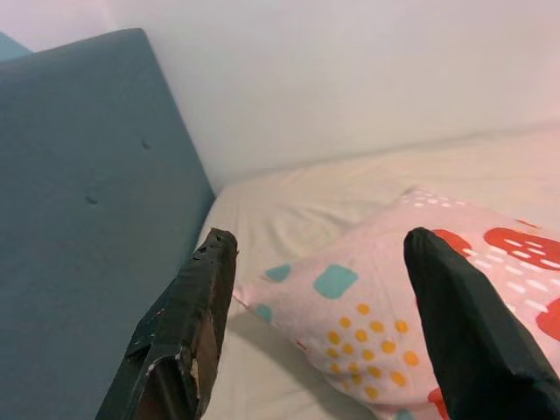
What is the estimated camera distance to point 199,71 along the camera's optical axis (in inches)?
33.72

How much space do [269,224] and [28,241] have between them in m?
0.47

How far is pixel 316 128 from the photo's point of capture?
0.92 meters

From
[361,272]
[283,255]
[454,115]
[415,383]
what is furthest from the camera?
[454,115]

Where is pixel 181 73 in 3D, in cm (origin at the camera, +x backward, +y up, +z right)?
(-86.1, 32.8, -24.4)

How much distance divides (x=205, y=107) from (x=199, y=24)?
0.19m

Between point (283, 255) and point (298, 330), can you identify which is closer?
point (298, 330)

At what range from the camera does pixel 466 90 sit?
2.817ft

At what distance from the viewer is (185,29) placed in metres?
0.81

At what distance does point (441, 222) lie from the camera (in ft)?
1.50

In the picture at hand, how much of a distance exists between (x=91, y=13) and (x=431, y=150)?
0.86 m

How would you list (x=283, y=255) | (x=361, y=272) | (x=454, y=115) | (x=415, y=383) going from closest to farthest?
(x=415, y=383) < (x=361, y=272) < (x=283, y=255) < (x=454, y=115)

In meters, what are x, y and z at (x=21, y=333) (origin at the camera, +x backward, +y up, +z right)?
(-0.397, -0.139, -0.291)

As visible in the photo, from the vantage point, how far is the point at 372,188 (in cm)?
82.6

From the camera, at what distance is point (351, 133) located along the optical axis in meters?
0.92

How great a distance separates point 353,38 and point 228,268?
32.93 inches

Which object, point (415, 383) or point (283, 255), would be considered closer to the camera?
point (415, 383)

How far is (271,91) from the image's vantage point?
87.4 centimetres

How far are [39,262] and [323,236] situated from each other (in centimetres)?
48.8

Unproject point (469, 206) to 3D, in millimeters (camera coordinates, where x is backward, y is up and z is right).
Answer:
(-489, 3, 257)

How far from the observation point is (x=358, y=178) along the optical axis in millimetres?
869

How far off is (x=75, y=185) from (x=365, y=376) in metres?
0.46
